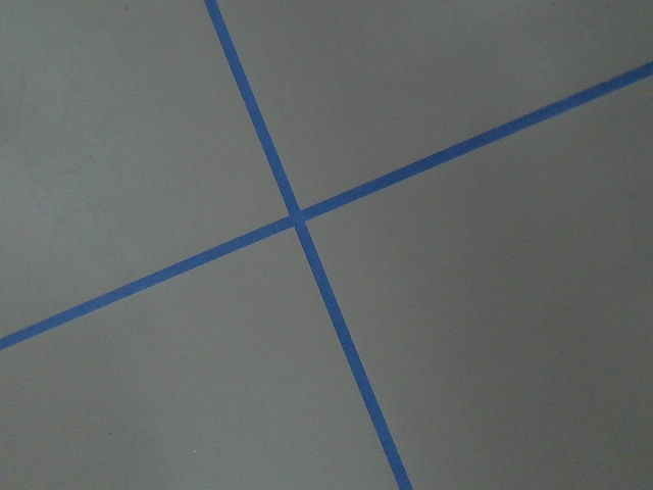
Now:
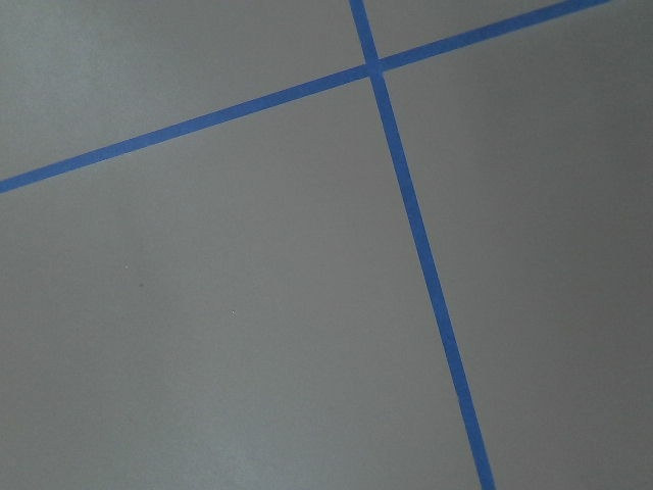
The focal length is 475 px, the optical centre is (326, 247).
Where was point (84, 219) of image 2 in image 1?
[53, 377]
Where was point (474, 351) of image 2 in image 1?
[418, 468]
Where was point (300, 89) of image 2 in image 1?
[234, 242]
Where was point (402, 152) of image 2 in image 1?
[330, 290]
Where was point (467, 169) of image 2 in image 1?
[390, 301]
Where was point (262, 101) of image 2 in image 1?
[202, 256]
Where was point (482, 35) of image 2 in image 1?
[387, 181]
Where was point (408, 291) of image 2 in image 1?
[351, 417]
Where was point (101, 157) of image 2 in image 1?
[64, 319]
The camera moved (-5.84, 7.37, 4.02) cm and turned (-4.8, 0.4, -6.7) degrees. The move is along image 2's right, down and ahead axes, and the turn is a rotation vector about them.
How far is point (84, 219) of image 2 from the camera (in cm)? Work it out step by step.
Match in image 1: (53, 377)
Lens distortion: small
Without the rotation = (53, 377) rotated by (4.8, -0.4, 6.7) degrees = (42, 303)
Shift in y = 303 - 219 = 84 px
Pixels from centre = 303 - 247 = 56 px
Depth = (focal length · move down - pixels from centre · move ahead) / shift = (475 · 7.37 - 56 · 4.02) / 84 = (3500.75 - 225.12) / 84 = 3275.63 / 84 = 39.0 cm
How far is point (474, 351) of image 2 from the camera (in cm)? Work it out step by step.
Match in image 1: (418, 468)
Lens distortion: small
Without the rotation = (418, 468) rotated by (4.8, -0.4, 6.7) degrees = (388, 430)
Shift in x = 388 - 474 = -86 px
Pixels from centre = 388 - 326 = 62 px
Depth = (focal length · move right - pixels from centre · move ahead) / shift = (475 · (-5.84) - 62 · 4.02) / (-86) = (-2774 - 249.24) / (-86) = -3023.24 / (-86) = 35.2 cm
